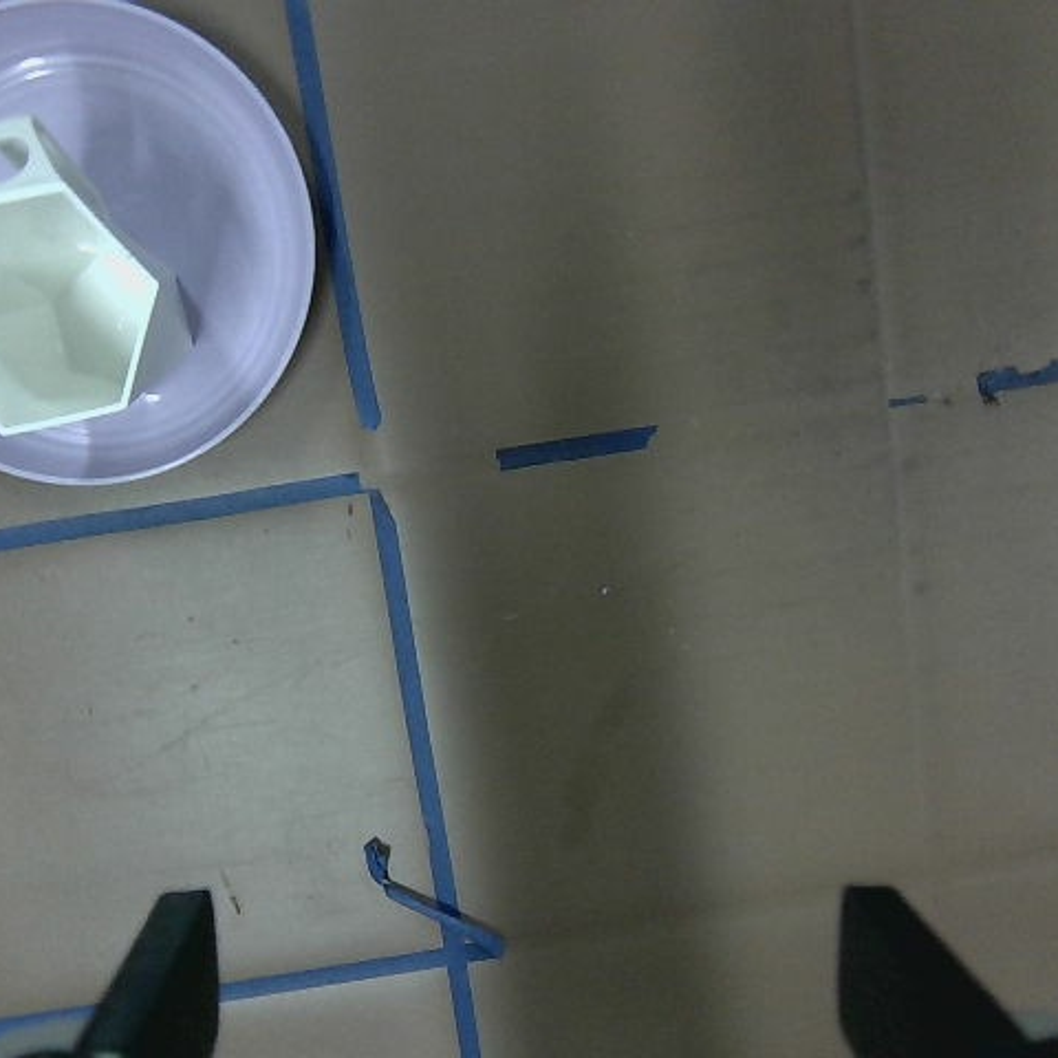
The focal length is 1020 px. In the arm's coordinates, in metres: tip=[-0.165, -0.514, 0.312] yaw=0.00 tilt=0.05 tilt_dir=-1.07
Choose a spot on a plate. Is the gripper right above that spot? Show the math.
Plate: pixel (228, 190)
Spot straight below the gripper: (464, 556)
Error right in the image ~ -0.101 m
Error up in the image ~ 0.164 m
Image right, in the arm's axes = (cos(yaw), sin(yaw)) = (cos(0.00), sin(0.00)) = (1.000, 0.000)
Image up, in the arm's axes = (-sin(yaw), cos(yaw)) = (0.000, 1.000)
Move = error right * image right + error up * image up = -0.101 * (1.000, 0.000) + 0.164 * (0.000, 1.000) = (-0.101, 0.164) m
New position = tip + move = (-0.165, -0.514) + (-0.101, 0.164) = (-0.266, -0.350) m
Distance to move = sqrt((-0.101)**2 + 0.164**2) = 0.193 m
Lined up (within 0.02 m)? 0.193 >= 0.02, so no
